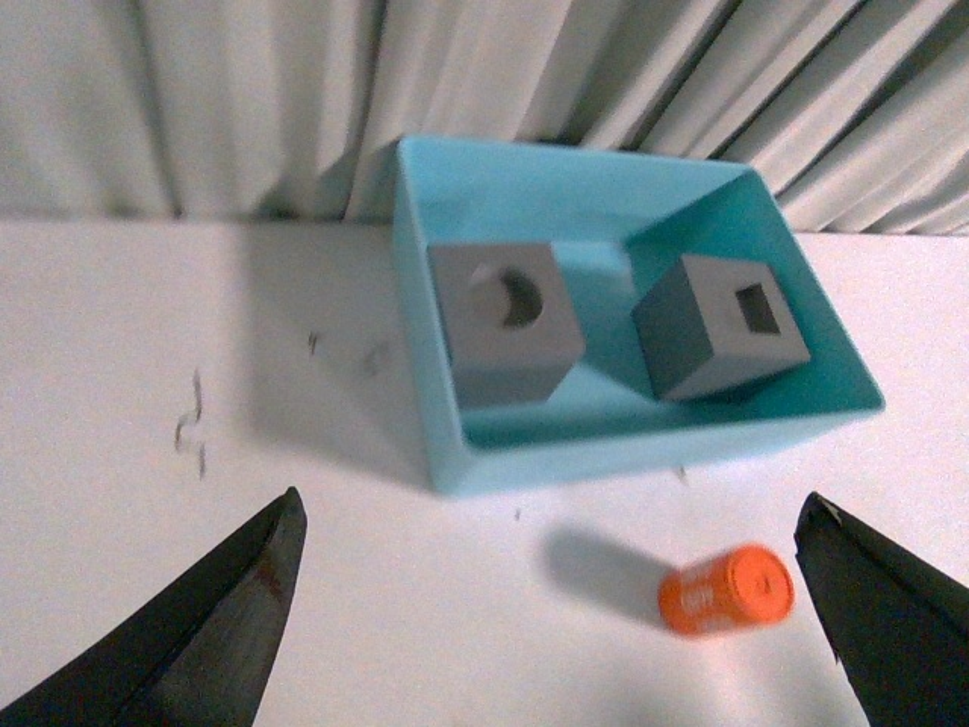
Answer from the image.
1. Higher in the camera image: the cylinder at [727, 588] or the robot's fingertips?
The robot's fingertips
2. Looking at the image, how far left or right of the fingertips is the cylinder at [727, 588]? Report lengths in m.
Right by 0.133 m
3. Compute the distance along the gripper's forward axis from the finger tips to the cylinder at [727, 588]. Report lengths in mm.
161 mm
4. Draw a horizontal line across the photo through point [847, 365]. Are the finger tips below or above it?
Below
